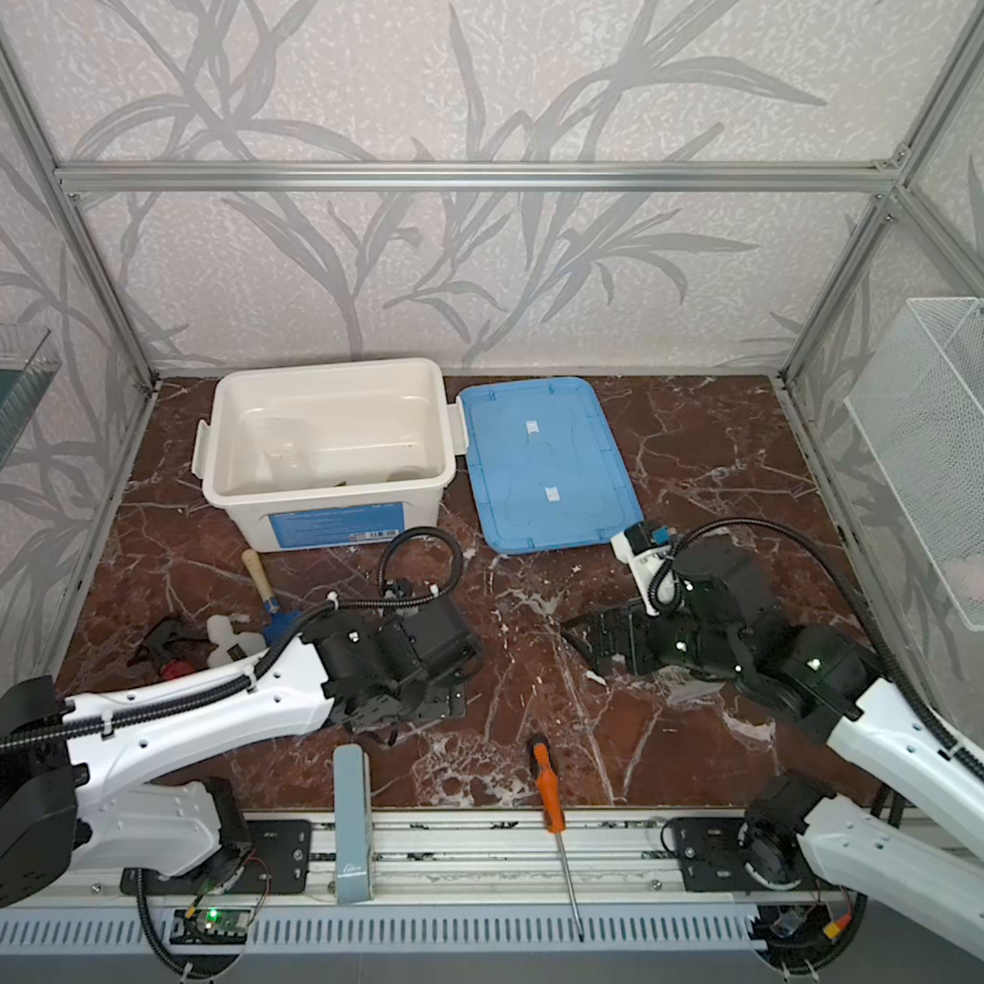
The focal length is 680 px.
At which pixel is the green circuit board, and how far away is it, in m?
(189, 926), 0.721 m
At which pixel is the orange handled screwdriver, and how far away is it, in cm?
(544, 759), 79.2 cm
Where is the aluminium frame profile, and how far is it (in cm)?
(79, 177), 95.7 cm
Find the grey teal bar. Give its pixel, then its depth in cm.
(353, 765), 76.1 cm
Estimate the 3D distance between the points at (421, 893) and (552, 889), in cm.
14.3
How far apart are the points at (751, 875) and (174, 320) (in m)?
1.145
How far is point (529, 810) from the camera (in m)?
0.789
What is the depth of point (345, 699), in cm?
53.1
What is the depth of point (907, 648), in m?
0.959
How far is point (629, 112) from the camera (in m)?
0.927
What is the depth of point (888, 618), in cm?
97.6
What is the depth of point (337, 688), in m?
0.518
